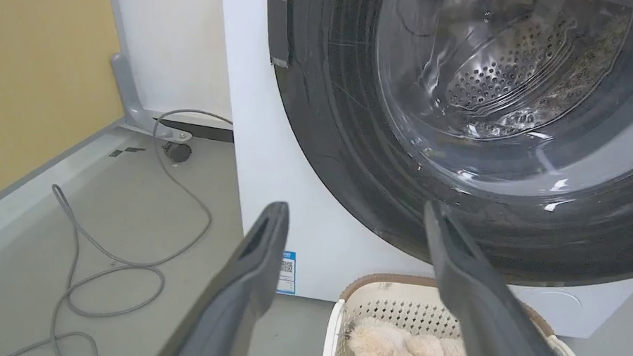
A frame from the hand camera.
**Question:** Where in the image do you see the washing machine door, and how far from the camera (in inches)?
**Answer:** (x=339, y=159), 15.9 inches

